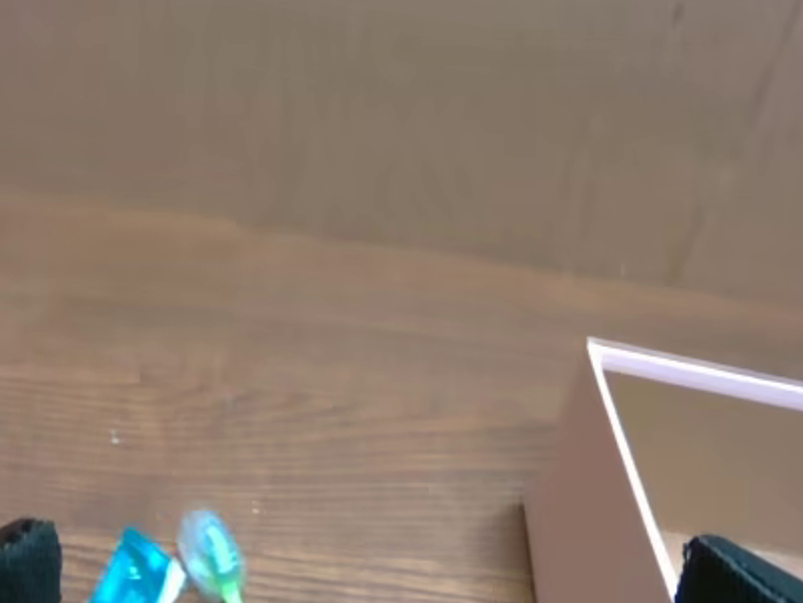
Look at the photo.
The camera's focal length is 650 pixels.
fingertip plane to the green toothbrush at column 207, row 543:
13 centimeters
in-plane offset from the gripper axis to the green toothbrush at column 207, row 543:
6 centimeters left; 12 centimeters down
